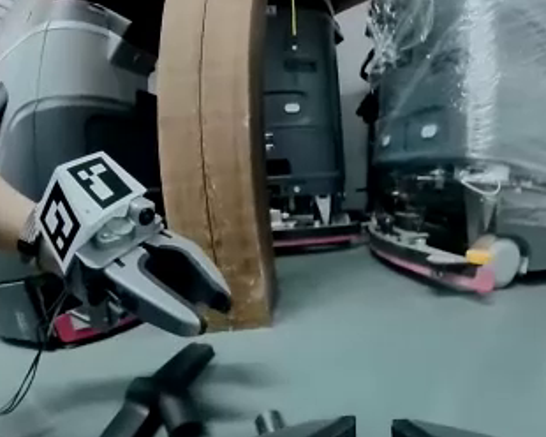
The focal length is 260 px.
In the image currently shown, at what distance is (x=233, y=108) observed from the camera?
44.0 centimetres

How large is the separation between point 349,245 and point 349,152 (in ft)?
2.417

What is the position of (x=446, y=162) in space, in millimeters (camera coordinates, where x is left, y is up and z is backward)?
(-410, 161, -574)

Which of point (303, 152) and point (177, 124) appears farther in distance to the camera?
point (303, 152)

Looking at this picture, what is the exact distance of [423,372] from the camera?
10.73 inches

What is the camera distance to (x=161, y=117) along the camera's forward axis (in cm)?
45.3

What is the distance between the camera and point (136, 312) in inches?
8.96

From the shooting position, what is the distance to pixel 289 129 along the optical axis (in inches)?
39.72

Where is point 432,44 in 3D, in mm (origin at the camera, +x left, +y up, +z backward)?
(-359, 478, -579)

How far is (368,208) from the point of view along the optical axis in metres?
1.567

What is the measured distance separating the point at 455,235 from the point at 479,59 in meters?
0.467

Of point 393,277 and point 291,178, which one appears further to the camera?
point 291,178

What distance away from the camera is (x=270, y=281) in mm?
531

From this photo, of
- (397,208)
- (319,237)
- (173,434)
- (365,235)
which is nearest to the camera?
(173,434)

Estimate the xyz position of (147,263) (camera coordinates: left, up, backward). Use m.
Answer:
(0.122, -0.038, -0.263)

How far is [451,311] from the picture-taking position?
0.426m

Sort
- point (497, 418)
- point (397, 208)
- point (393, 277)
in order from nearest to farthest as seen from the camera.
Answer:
point (497, 418) → point (393, 277) → point (397, 208)

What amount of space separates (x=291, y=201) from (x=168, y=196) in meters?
0.649

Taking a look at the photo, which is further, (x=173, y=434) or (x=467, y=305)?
(x=467, y=305)

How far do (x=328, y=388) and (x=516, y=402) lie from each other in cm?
24.5

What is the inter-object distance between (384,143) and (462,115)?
349 millimetres

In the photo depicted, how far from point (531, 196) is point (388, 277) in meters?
0.435

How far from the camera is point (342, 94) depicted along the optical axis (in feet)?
5.559
